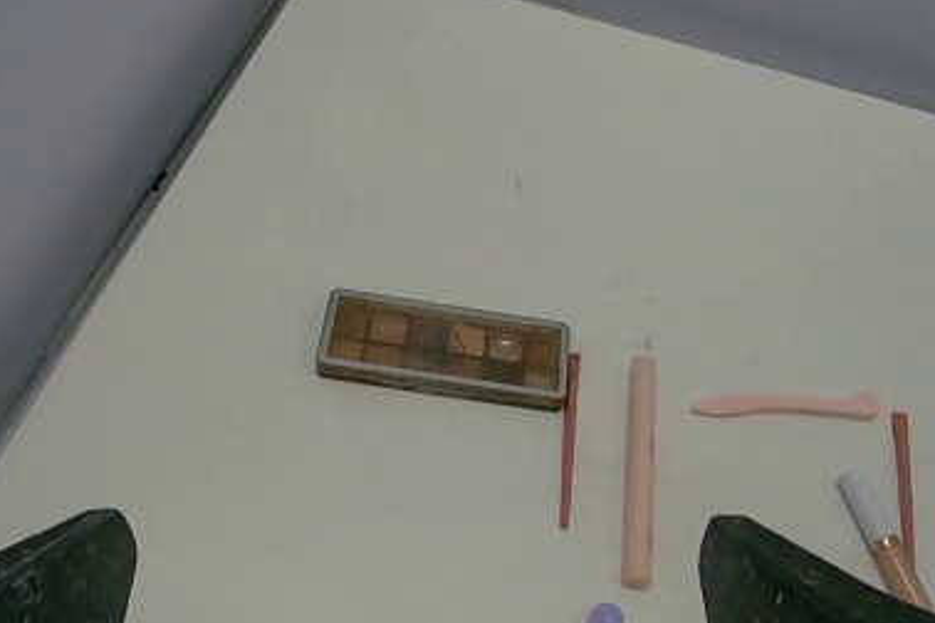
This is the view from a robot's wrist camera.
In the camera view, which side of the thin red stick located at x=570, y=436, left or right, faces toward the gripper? left
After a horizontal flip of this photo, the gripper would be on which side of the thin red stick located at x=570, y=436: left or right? right
